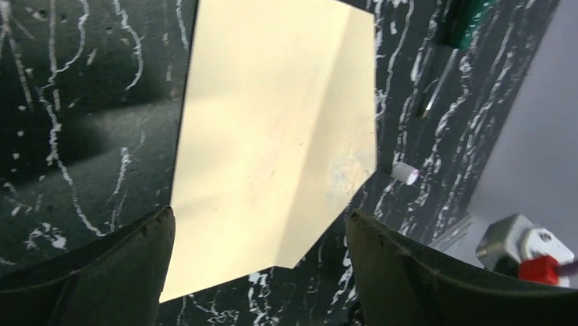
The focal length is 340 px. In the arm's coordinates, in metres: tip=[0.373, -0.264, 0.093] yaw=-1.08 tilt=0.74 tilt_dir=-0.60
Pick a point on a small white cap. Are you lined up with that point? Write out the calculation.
Small white cap: pixel (405, 173)
Spot straight below the gripper: (181, 151)
Gap right in the picture ≈ 0.249 m
Gap up in the picture ≈ -0.105 m
Picture right, in the arm's axes = (cos(yaw), sin(yaw)) = (cos(-1.08), sin(-1.08)) = (0.471, -0.882)
Picture up, in the arm's axes = (-sin(yaw), cos(yaw)) = (0.882, 0.471)
Move = gap right · picture right + gap up · picture up = 0.249 · (0.471, -0.882) + (-0.105) · (0.882, 0.471) = (0.025, -0.269) m
New position = tip + move = (0.373, -0.264) + (0.025, -0.269) = (0.398, -0.533) m
Length of the move = √(0.025² + (-0.269)²) = 0.270 m
Lined up (within 0.02 m)? 0.270 ≥ 0.02, so no
